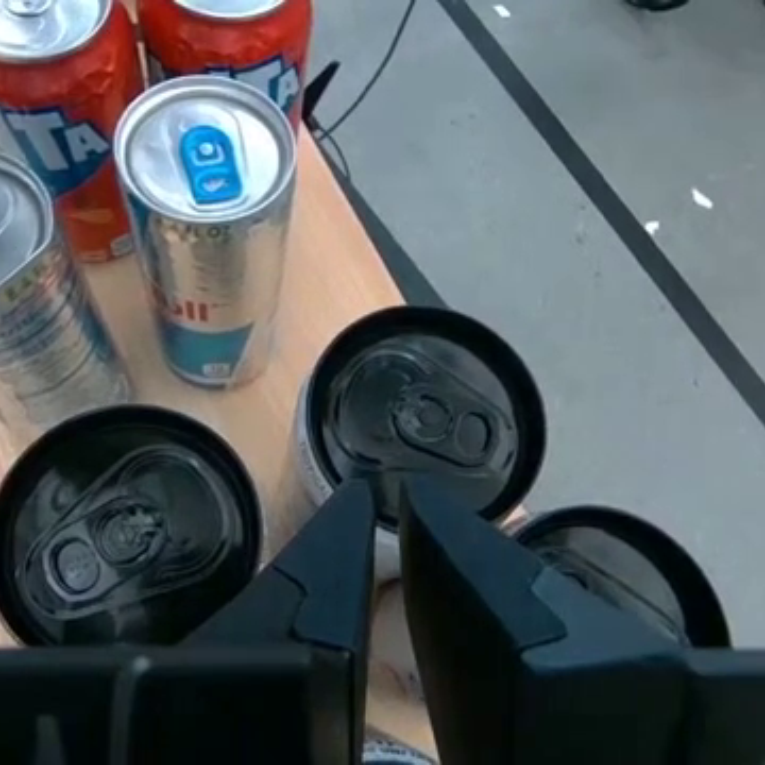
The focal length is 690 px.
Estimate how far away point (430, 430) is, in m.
0.15
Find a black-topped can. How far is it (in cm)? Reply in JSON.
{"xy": [602, 545], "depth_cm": 15.2}
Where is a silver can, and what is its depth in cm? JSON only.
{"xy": [207, 137], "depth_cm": 20.1}
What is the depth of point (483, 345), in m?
0.16
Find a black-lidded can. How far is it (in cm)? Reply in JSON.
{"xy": [122, 545], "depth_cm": 13.8}
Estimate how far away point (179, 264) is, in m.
0.21
